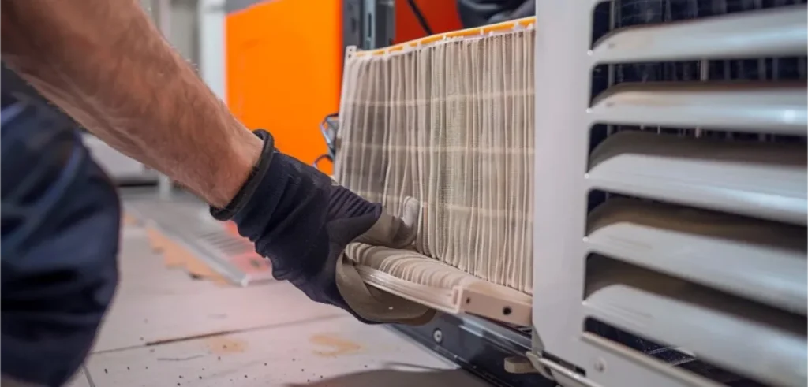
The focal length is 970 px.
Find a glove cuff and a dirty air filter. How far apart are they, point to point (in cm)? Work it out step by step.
Glove cuff: at (249, 180), depth: about 93.9 cm
Dirty air filter: at (448, 165), depth: about 100.4 cm
Difference across the image: about 19.6 cm
Depth difference = 100.4 - 93.9 = 6.5 cm
Distance = sqrt(difference across the image^2 + depth difference^2) = sqrt(19.6^2 + 6.5^2) = 20.6 cm
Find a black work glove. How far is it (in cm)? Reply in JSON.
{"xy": [317, 233], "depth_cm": 97.4}
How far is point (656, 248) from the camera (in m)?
0.744
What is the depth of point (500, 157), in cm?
92.9
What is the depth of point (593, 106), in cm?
78.4
